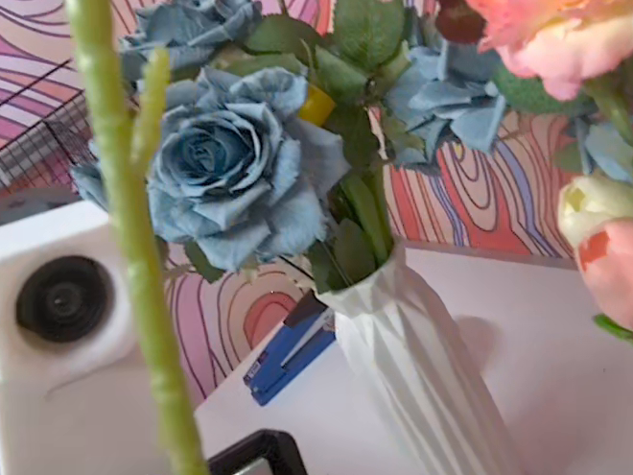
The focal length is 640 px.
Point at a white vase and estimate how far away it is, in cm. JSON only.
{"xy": [396, 332], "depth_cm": 42.7}
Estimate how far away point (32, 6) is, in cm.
75.2
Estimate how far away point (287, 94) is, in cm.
30.1
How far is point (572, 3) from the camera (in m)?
0.184
